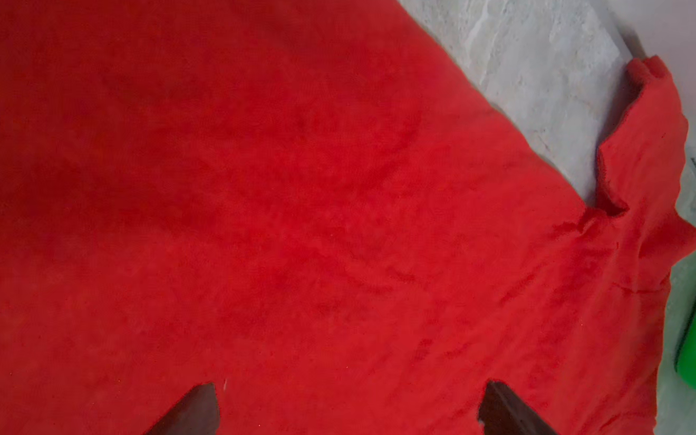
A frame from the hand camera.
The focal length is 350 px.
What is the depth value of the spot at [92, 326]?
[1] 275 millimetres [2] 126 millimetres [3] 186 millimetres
[2]
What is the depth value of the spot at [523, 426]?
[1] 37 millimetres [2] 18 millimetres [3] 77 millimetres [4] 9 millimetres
[3]
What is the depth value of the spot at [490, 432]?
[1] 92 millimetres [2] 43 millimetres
[1]
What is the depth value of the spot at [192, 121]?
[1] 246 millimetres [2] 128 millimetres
[2]
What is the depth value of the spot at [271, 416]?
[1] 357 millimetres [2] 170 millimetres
[2]
